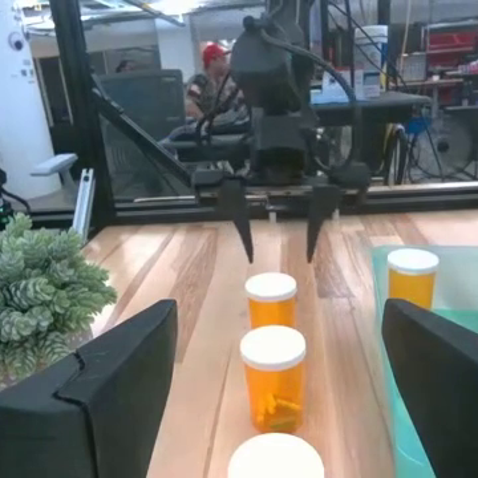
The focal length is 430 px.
1. how far from the white cap seen at x=275, y=456 are the gripper tips right now
(Unit: centimetres)
13.7 centimeters
